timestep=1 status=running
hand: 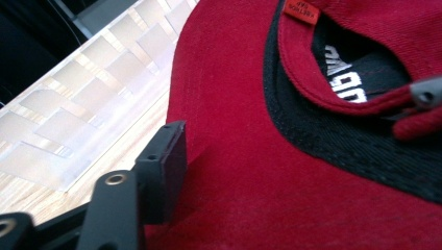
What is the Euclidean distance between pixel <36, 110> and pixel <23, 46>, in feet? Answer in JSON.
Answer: {"answer_ft": 5}
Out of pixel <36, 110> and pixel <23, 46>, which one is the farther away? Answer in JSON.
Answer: {"answer": "pixel <23, 46>"}
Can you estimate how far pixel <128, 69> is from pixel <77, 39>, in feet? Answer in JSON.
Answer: {"answer_ft": 6}
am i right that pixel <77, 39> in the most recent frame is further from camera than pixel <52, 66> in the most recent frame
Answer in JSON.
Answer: {"answer": true}
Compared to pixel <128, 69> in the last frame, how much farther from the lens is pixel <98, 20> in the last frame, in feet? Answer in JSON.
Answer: {"answer_ft": 4}
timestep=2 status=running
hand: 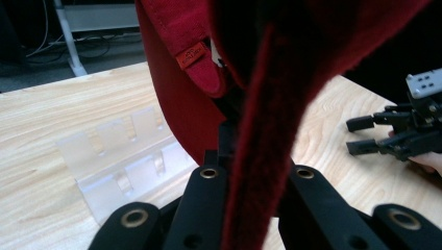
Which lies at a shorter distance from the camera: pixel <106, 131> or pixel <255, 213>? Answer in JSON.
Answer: {"answer": "pixel <255, 213>"}
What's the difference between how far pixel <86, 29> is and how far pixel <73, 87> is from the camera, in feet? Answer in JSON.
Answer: {"answer_ft": 4}
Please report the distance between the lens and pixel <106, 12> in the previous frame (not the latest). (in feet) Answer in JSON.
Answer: {"answer_ft": 5}
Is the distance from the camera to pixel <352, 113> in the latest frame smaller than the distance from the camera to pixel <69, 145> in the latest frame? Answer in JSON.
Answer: {"answer": false}
